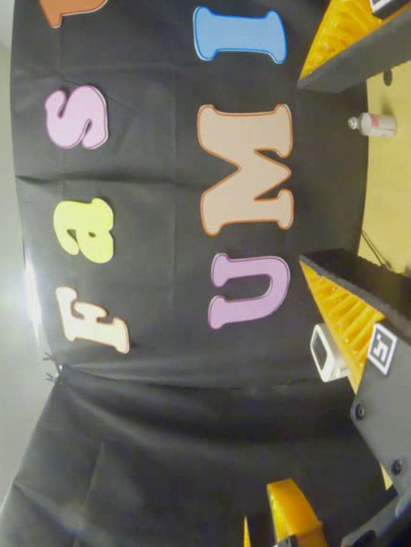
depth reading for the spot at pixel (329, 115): 73 cm
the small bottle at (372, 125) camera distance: 59 cm
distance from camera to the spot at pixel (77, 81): 64 cm
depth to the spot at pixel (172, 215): 83 cm
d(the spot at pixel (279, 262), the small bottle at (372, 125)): 49 cm
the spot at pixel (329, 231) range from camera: 90 cm
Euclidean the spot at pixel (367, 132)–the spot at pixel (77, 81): 90 cm
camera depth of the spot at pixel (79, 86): 65 cm
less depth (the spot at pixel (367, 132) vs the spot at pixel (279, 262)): the spot at pixel (367, 132)
